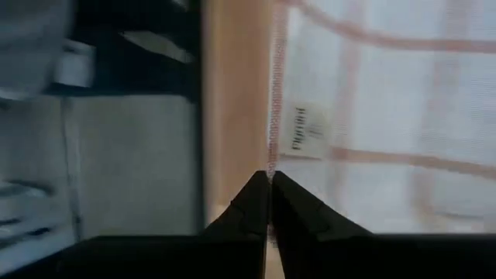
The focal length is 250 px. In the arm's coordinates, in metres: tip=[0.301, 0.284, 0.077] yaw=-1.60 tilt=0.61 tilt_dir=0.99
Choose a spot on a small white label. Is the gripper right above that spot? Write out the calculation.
Small white label: at (304, 140)
Where the gripper would land: (319, 161)
Offset right in the image ≈ -0.010 m
Offset up in the image ≈ 0.016 m
Image right, in the arm's axes = (cos(yaw), sin(yaw)) = (cos(-1.60), sin(-1.60)) = (-0.029, -1.000)
Image up, in the arm's axes = (-sin(yaw), cos(yaw)) = (1.000, -0.029)
Move = offset right × image right + offset up × image up = -0.010 × (-0.029, -1.000) + 0.016 × (1.000, -0.029) = (0.016, 0.010) m
Target = tip + move = (0.301, 0.284) + (0.016, 0.010) = (0.317, 0.294) m
Distance to move = √(0.016² + 0.010²) = 0.019 m
Lined up (within 0.02 m)? 0.019 < 0.02, so yes
